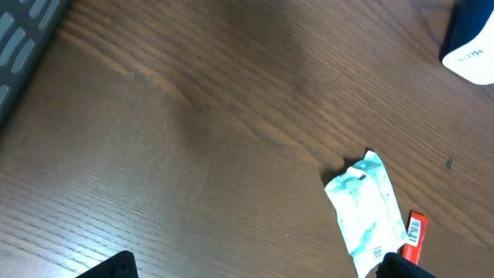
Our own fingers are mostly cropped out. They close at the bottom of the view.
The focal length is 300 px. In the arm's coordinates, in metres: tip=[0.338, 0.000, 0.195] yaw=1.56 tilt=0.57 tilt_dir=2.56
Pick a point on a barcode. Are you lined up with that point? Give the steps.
Barcode: at (414, 223)
Where the gripper would land: (184, 201)
Error right in the image ≈ 0.290 m
Error up in the image ≈ -0.034 m
Image right, in the arm's axes = (cos(yaw), sin(yaw)) = (cos(1.56), sin(1.56)) = (0.011, 1.000)
Image up, in the arm's axes = (-sin(yaw), cos(yaw)) = (-1.000, 0.011)
Move = error right × image right + error up × image up = 0.290 × (0.011, 1.000) + (-0.034) × (-1.000, 0.011) = (0.037, 0.290) m
Goal = tip + move = (0.338, 0.000) + (0.037, 0.290) = (0.375, 0.290) m
Length of the move = √(0.037² + 0.290²) = 0.292 m
Lined up (within 0.02 m)? 0.292 ≥ 0.02, so no
